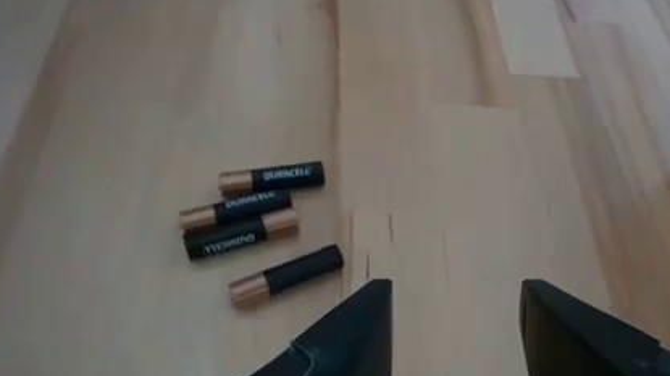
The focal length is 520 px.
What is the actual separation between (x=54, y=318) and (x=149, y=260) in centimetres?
3.6

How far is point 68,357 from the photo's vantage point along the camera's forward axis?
187 mm

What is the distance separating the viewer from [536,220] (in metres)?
0.225

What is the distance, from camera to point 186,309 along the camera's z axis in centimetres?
19.7

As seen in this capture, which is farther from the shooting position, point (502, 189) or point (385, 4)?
point (385, 4)

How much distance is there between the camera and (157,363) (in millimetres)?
186

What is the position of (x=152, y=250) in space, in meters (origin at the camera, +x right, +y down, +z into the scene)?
(-0.069, 0.024, 0.211)

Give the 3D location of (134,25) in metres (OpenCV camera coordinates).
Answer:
(-0.100, -0.083, 0.286)

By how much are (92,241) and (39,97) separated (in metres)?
0.083

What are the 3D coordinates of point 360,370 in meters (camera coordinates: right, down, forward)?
(0.004, 0.025, 0.070)

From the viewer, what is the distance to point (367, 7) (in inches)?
12.05

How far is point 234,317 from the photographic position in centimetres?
19.6

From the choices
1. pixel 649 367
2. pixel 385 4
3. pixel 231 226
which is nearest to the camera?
pixel 649 367

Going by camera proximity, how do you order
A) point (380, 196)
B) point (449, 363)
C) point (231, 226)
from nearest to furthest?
point (449, 363) → point (231, 226) → point (380, 196)

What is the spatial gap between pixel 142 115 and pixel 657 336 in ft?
0.789

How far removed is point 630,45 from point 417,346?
9.18 inches

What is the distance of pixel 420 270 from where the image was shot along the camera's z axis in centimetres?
20.9

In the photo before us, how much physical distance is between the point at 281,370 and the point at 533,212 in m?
0.187

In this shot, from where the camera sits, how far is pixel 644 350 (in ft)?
0.220

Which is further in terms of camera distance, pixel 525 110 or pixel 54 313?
pixel 525 110

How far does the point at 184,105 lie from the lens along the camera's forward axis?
255 millimetres

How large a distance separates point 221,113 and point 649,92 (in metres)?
0.229

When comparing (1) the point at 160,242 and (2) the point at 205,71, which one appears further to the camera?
(2) the point at 205,71
